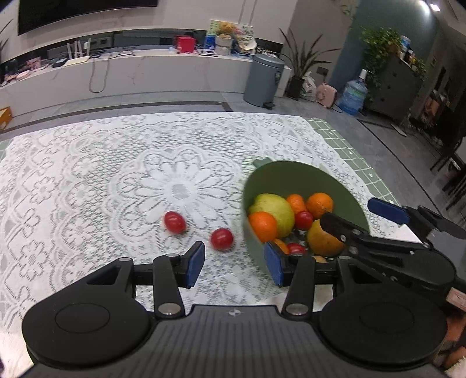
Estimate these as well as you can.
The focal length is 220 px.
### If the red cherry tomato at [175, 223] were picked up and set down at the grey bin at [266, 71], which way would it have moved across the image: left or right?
right

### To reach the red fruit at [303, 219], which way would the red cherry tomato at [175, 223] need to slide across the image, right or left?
right

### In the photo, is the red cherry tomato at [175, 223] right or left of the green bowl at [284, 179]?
left

